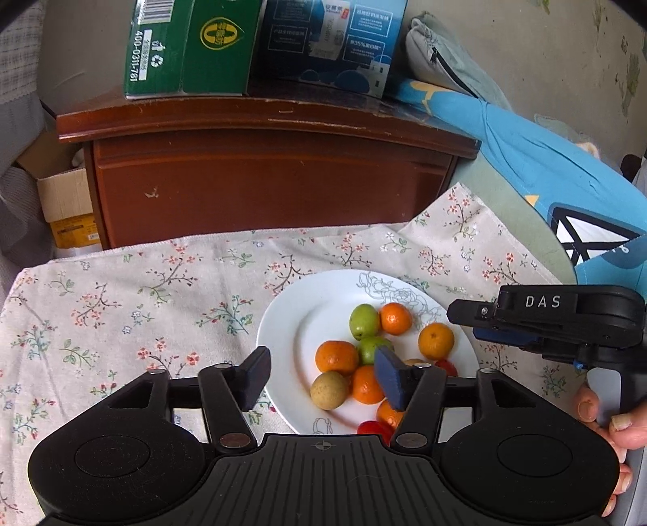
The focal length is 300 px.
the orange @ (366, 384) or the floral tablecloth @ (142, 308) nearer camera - the orange
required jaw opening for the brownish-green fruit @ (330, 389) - 2.9 cm
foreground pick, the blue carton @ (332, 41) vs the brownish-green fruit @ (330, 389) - the brownish-green fruit
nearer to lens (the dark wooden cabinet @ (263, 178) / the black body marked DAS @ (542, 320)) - the black body marked DAS
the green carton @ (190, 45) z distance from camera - 17.3 cm
